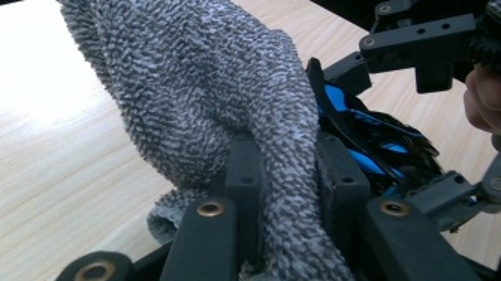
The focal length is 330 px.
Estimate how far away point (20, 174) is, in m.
0.22
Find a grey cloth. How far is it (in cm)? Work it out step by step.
Location: (196, 93)
Edge pixels: (149, 162), (312, 96)
Size in pixels = √((312 - 149)² + (162 - 96)²) = 176 px
True size ≈ 5.9 cm
Distance = focal length × true size / size in pixels = 330 × 5.9 / 176 = 11.1 cm
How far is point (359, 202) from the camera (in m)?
0.07
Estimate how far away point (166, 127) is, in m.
0.11
